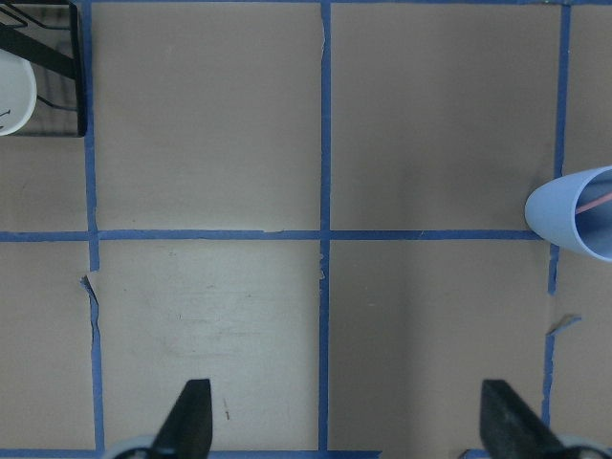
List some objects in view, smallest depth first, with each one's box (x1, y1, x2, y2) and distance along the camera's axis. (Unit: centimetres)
white plate: [0, 50, 37, 136], 36.0 cm
light blue cup: [525, 165, 612, 262], 39.8 cm
black wire dish rack: [0, 0, 87, 137], 43.5 cm

